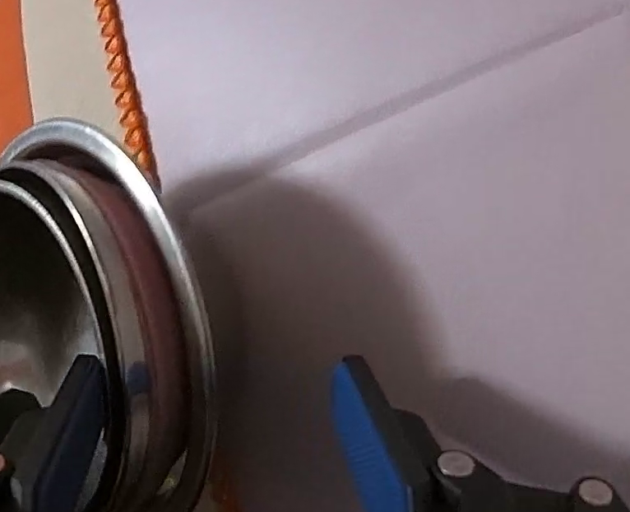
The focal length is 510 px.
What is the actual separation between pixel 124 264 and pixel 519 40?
0.385 ft

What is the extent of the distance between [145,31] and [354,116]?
0.343ft

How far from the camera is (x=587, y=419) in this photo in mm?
117

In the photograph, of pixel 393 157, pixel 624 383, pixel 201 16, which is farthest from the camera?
pixel 201 16

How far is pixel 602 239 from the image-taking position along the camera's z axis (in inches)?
4.48

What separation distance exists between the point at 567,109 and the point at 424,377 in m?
0.083

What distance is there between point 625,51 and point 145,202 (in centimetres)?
13.2

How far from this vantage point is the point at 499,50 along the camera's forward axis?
12.2 centimetres

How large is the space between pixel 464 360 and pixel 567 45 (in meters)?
0.089

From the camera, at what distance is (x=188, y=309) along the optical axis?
117 mm

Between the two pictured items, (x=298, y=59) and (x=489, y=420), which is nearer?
(x=489, y=420)

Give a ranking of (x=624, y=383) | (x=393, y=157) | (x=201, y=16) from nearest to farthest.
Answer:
(x=624, y=383) < (x=393, y=157) < (x=201, y=16)

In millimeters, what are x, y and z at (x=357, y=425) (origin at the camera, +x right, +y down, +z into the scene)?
(10, 36, 104)

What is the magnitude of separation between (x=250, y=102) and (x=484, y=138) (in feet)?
0.259

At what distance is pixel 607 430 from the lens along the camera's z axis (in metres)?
0.114

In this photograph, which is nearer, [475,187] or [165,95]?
[475,187]

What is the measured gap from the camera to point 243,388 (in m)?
0.173

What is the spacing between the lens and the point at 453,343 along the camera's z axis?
0.136 metres

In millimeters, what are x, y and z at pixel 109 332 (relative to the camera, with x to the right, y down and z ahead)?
(-47, 18, 109)

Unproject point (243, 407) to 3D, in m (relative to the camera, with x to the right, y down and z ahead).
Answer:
(-0.025, 0.054, 0.174)

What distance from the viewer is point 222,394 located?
0.586 ft

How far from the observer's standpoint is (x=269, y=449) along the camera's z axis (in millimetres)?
169

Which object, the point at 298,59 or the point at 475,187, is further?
the point at 298,59
